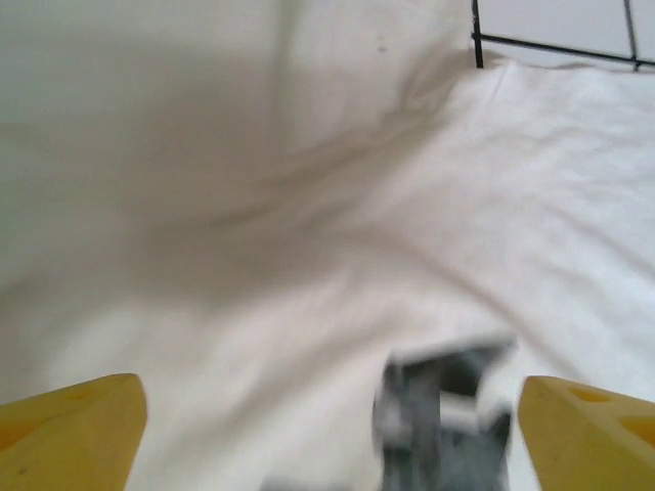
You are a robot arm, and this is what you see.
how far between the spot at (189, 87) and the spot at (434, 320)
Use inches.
5.6 inches

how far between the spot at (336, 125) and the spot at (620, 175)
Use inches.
6.1 inches

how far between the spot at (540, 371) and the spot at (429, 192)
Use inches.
3.7 inches

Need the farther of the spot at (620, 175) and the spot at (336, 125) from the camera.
The spot at (620, 175)

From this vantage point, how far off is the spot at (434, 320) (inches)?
6.9 inches

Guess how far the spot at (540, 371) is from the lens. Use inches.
7.1 inches

